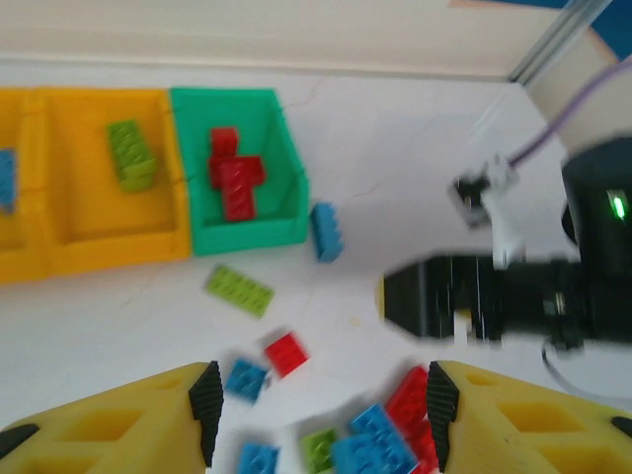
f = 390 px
If the lime green brick at 229,285 shifted slightly left in the frame, would the horizontal distance between the lime green brick at 229,285 and the blue brick at 328,239 shrink? Answer in JSON. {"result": "no"}
Suppose the camera faces due south. Is the blue brick at 328,239 on the east or west side of the lime green brick at 229,285? Answer in JSON. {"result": "west"}
